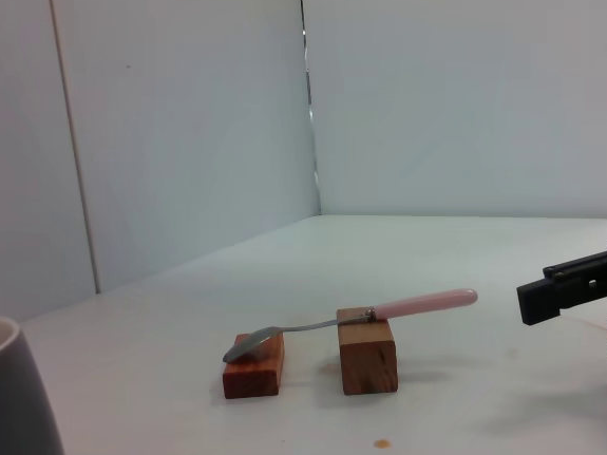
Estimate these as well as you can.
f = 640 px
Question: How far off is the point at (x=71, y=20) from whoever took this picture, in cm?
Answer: 57.3cm

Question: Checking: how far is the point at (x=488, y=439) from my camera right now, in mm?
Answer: 289mm

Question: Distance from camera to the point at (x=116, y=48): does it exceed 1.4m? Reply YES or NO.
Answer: NO

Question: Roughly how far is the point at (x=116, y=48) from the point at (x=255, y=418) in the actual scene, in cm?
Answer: 42.0cm

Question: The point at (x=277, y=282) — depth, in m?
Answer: 0.595m

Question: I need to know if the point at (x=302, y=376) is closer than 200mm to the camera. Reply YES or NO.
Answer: NO

